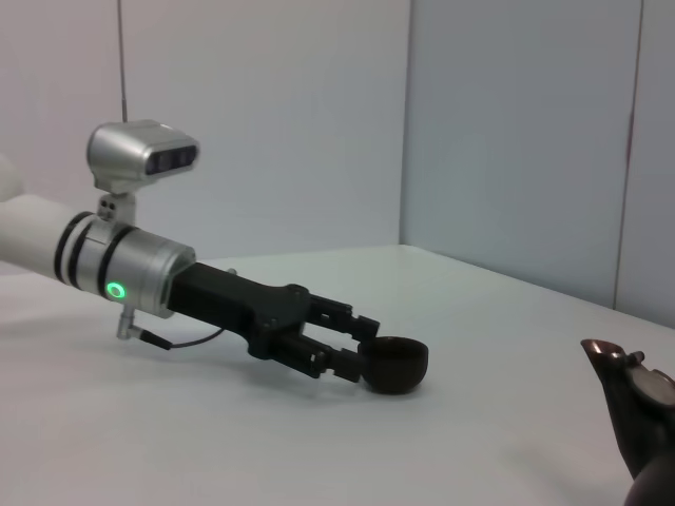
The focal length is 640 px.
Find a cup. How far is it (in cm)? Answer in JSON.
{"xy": [394, 365], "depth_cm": 43.8}
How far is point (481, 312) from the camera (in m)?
0.650
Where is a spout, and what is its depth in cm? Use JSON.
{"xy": [628, 391], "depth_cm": 27.8}
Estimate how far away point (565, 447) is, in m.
0.382
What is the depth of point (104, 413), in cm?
40.6
